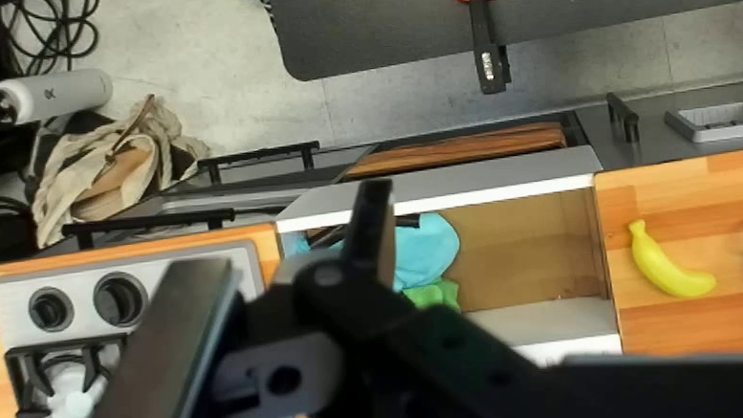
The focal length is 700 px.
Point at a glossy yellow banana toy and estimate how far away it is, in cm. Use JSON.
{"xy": [683, 282], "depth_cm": 65.8}
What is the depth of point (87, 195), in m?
1.273
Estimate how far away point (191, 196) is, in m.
1.064
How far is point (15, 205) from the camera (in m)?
1.393
